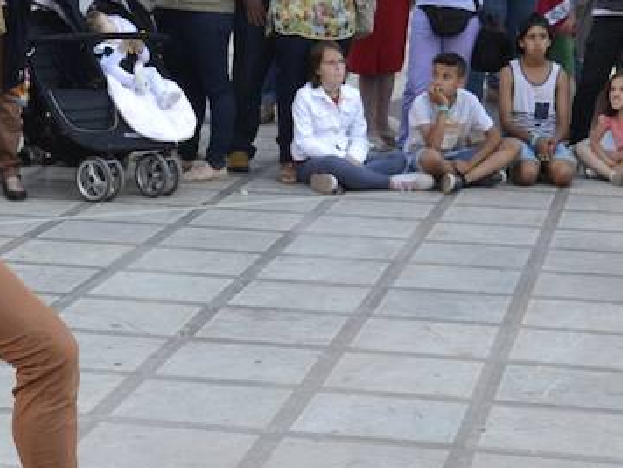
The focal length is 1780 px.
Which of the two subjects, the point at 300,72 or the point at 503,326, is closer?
the point at 503,326

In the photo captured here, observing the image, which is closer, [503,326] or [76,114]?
[503,326]

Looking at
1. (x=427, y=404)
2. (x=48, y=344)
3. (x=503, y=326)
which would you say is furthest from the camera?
(x=503, y=326)

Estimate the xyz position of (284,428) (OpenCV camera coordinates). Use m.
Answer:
(-0.09, 0.62, 5.75)

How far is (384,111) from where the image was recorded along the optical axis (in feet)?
37.4

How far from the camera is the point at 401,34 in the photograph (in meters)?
11.1

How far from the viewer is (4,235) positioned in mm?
8616

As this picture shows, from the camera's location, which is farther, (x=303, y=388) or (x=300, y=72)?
(x=300, y=72)

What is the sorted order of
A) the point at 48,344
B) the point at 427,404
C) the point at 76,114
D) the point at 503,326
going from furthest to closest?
the point at 76,114 → the point at 503,326 → the point at 427,404 → the point at 48,344

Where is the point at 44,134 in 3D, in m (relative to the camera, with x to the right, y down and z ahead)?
(-1.49, -0.56, 9.86)

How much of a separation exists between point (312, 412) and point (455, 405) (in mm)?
506

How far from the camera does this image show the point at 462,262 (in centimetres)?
838

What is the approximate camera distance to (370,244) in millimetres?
8675

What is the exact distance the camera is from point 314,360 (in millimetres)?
6592

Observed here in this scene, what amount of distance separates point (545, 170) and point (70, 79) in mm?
2826

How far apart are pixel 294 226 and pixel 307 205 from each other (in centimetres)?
60

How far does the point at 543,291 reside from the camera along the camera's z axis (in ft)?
25.7

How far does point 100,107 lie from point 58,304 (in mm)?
2621

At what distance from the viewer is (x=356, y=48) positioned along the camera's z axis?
11137 mm

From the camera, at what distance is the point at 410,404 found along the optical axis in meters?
6.08

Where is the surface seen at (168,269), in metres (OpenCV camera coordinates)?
(-0.64, 0.16, 7.98)

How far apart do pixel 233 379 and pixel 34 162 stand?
461 centimetres

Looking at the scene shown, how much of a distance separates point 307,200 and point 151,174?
87 centimetres
